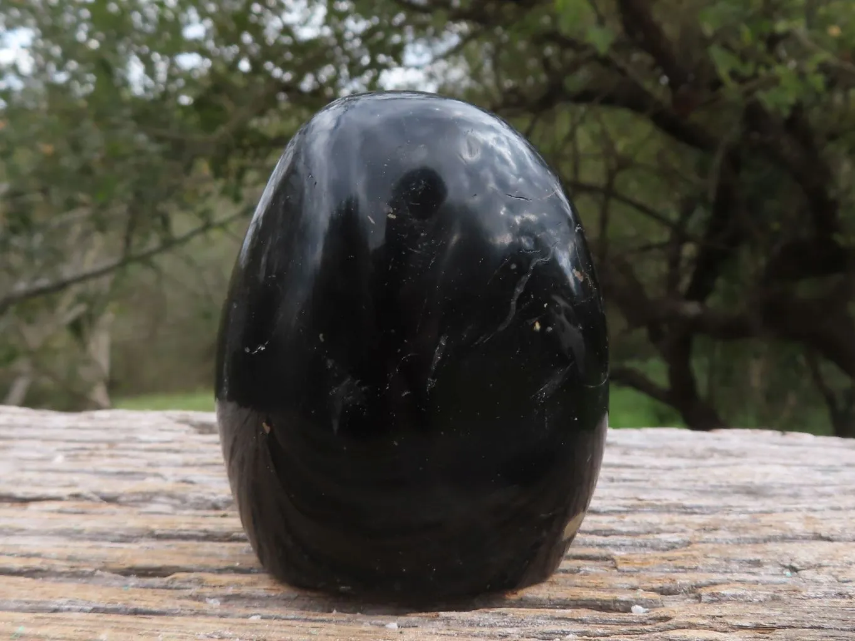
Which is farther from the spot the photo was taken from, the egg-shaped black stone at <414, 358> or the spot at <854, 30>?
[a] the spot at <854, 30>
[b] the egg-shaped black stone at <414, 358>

a

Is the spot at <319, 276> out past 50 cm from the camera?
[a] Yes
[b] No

b

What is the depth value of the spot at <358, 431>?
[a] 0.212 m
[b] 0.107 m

a

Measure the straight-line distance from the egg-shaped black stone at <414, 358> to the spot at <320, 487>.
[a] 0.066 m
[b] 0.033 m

b

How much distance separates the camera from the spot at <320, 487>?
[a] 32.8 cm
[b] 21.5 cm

b

